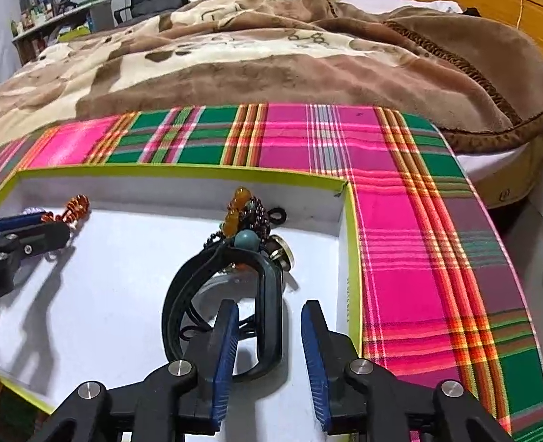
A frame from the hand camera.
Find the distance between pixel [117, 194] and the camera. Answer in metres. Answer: Close to 0.198 metres.
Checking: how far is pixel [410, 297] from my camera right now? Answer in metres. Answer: The camera is 0.151 metres from pixel [410, 297].
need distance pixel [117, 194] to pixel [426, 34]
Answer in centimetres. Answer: Best guess: 81.2 centimetres.
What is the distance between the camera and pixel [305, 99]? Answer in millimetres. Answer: Somewhere near 442 millimetres.
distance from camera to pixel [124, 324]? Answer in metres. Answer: 0.142 metres or so.
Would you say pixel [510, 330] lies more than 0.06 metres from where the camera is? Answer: Yes
